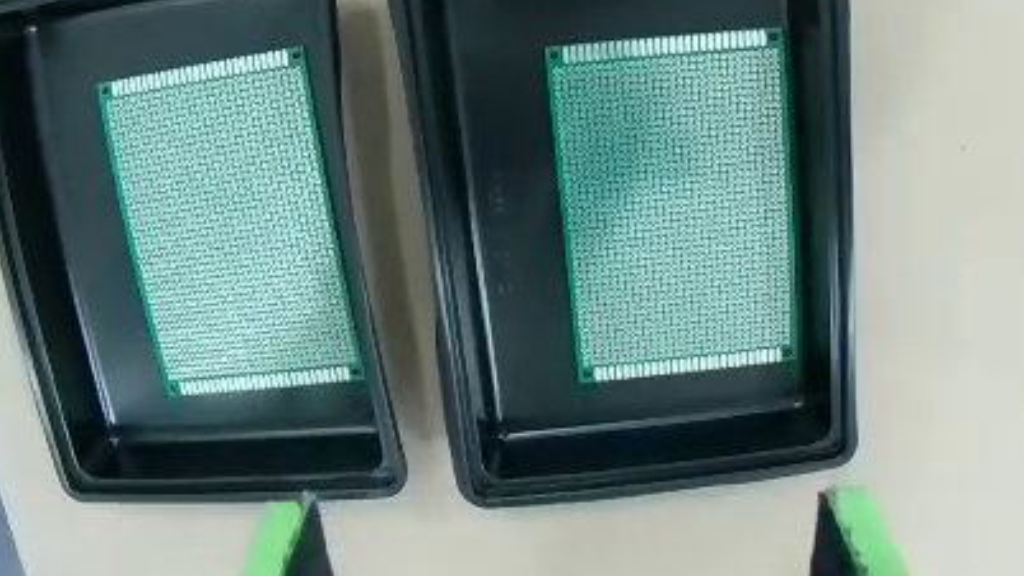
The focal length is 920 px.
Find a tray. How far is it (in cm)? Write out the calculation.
Pixel: (505, 11)
Edges: (430, 223), (848, 181)
Apparent size = sqrt((848 - 430)**2 + (223 - 181)**2) = 420 px
Real size ~ 13.4 cm
Depth = focal length * real size / apparent size = 920 * 13.4 / 420 = 29.4 cm
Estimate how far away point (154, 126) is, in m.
0.30
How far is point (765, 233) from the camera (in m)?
0.32
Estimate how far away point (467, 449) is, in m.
0.31
